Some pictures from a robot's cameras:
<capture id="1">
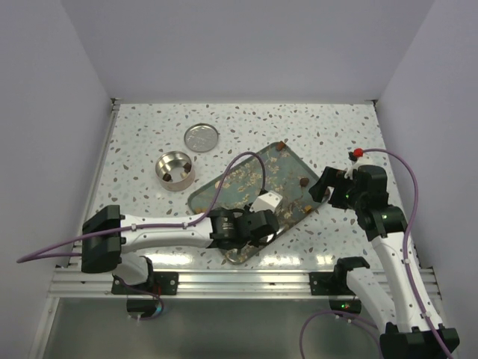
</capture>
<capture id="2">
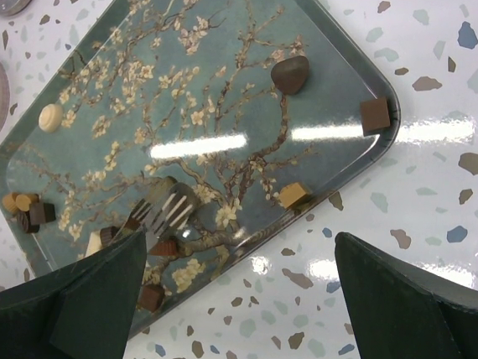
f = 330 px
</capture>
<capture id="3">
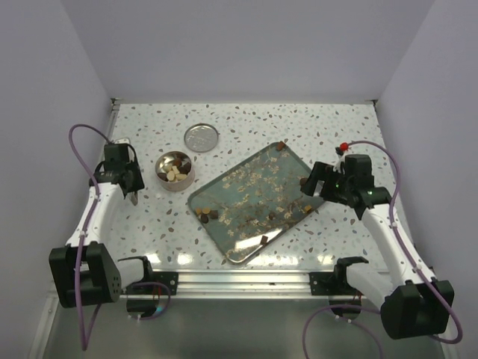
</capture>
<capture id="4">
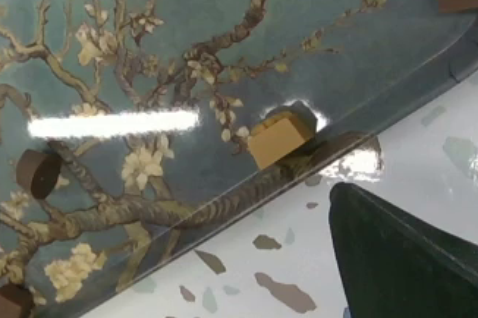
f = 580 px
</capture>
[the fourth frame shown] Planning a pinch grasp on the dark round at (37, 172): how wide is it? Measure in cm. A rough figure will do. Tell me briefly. Probably around 2 centimeters.
